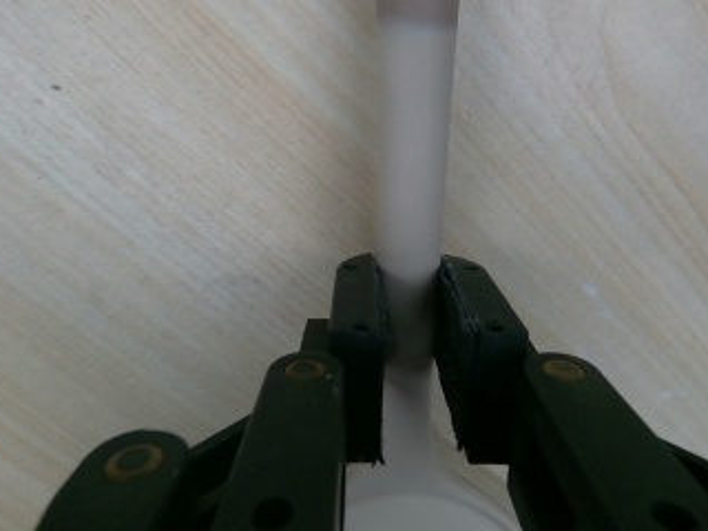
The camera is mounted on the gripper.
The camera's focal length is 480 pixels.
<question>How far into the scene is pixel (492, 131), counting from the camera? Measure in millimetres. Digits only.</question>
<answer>112</answer>
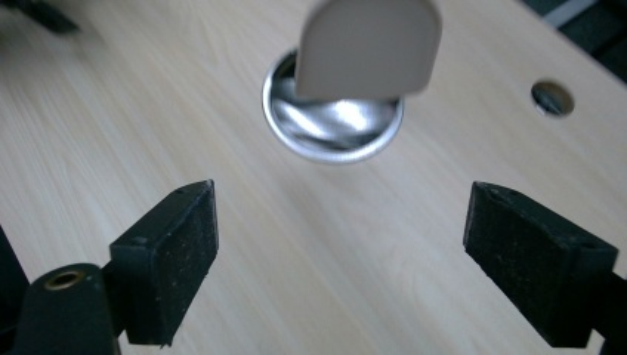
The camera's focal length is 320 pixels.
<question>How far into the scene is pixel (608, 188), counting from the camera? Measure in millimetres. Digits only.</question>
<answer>320</answer>
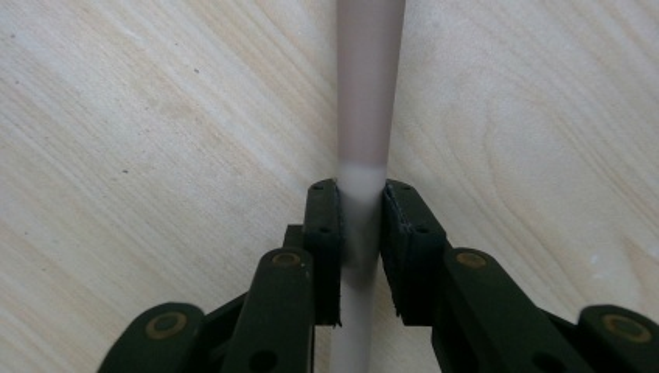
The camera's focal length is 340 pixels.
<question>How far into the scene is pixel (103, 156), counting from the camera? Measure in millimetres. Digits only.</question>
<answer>116</answer>
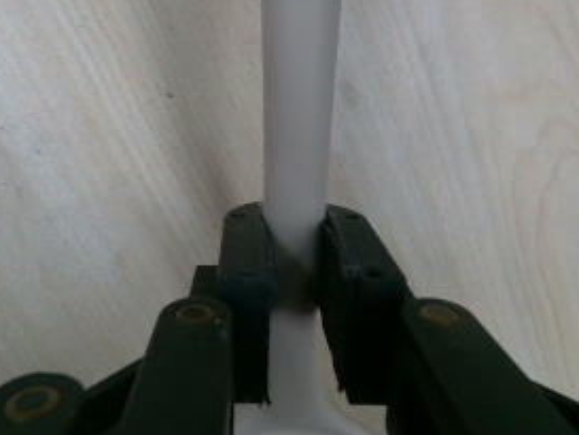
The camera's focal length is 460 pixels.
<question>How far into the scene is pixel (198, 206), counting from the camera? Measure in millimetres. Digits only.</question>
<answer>137</answer>
